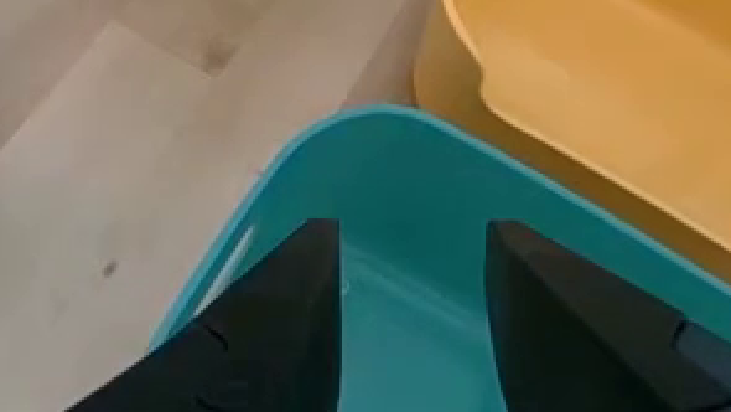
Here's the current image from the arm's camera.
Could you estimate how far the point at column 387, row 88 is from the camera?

The point at column 387, row 88 sits about 32.3cm away.

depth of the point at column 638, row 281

Approximately 24.3cm.

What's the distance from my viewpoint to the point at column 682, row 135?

Maybe 34.9cm.

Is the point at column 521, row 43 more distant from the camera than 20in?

no

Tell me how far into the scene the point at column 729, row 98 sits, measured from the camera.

About 36.3cm.

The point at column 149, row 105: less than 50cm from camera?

yes

